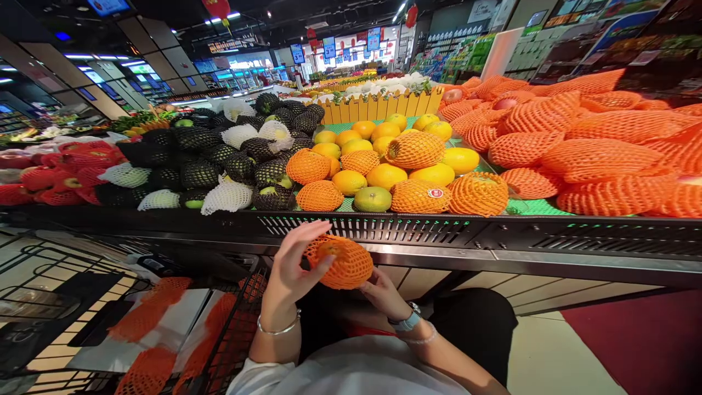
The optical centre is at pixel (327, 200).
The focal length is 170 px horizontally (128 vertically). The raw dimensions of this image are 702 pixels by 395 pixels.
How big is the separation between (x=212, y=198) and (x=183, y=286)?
503 mm

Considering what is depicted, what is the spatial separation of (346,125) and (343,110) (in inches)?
7.37

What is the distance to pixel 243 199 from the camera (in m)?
0.39

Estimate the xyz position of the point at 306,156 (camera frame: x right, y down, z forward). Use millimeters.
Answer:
(-42, -116, 344)

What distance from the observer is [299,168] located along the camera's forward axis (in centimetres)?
34.9

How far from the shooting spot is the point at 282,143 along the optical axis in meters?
0.46

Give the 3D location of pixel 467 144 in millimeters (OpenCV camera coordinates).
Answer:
(377, -197, 464)

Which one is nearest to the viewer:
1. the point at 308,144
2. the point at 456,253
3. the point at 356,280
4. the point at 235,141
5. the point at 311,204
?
the point at 356,280

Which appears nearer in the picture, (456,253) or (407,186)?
(407,186)

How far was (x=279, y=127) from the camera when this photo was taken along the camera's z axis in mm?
486

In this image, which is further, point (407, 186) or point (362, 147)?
point (362, 147)

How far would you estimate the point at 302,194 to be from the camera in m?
0.36

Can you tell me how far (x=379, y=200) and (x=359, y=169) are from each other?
0.444 ft

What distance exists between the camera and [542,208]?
13.10 inches

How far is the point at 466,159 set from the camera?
36.8 centimetres

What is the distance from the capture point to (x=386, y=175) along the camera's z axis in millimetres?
362

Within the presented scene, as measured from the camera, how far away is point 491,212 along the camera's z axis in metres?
0.29

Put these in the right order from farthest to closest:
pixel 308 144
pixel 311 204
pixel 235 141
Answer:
1. pixel 308 144
2. pixel 235 141
3. pixel 311 204

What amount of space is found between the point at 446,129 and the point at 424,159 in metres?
0.26

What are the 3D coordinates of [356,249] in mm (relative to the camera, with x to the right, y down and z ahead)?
(41, 94, 249)

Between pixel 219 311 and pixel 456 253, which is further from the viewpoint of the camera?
pixel 219 311

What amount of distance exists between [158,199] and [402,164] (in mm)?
576

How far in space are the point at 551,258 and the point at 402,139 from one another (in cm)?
45.0
